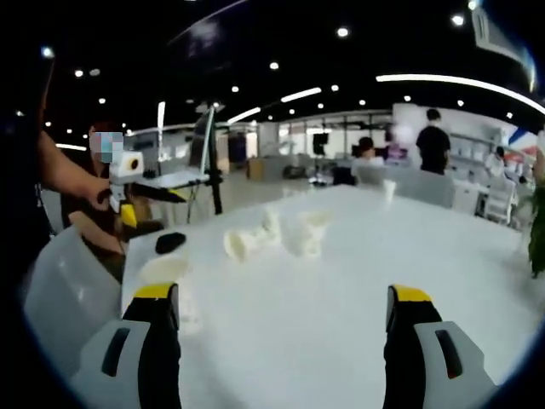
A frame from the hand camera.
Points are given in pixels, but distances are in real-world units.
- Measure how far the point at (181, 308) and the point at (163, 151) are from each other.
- roughly 6022mm
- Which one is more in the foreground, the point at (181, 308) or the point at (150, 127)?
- It looks like the point at (181, 308) is nearer.
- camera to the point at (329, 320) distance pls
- Estimated at 212mm.
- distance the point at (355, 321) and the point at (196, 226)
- ~530mm
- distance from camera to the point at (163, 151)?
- About 4670mm.
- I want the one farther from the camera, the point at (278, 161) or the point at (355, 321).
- The point at (278, 161).
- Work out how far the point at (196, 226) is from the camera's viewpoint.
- Depth: 550mm.
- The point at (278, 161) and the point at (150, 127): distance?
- roughly 4421mm
